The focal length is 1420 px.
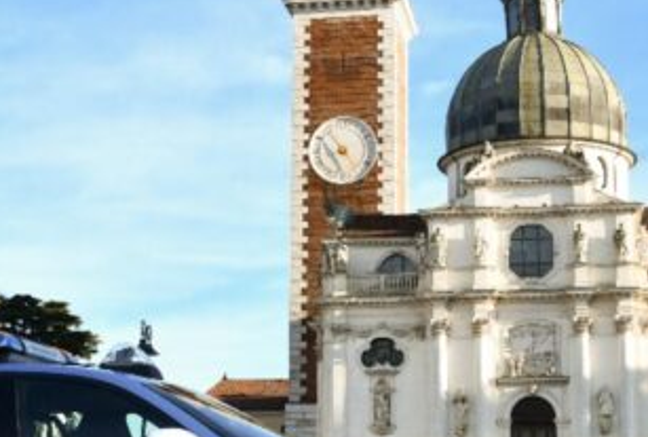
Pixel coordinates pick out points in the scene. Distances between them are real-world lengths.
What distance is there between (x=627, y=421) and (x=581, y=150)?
37.4 feet

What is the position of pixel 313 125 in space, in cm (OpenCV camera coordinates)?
(-45, -386, 5977)

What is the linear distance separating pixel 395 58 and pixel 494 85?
451 cm

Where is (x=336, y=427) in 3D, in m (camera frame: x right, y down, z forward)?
(0.49, 8.07, 54.68)

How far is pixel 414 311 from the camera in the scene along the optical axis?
55242 millimetres

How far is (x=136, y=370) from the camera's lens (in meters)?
7.34

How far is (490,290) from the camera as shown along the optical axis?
5415cm

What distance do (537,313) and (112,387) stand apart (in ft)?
159

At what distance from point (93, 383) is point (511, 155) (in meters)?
49.2

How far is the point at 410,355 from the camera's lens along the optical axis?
55092mm

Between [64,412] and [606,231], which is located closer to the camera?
[64,412]

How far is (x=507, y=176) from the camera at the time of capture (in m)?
55.3

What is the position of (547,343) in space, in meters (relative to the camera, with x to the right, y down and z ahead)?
(8.48, 4.73, 54.01)

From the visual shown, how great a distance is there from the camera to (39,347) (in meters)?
7.59

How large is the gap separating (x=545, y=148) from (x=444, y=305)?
719cm

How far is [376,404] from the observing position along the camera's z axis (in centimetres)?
5481

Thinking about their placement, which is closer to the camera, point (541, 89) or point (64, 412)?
point (64, 412)

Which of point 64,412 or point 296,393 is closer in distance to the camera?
point 64,412

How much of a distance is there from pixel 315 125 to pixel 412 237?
6953mm

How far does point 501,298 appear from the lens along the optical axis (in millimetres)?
54329

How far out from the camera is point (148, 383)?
22.6ft
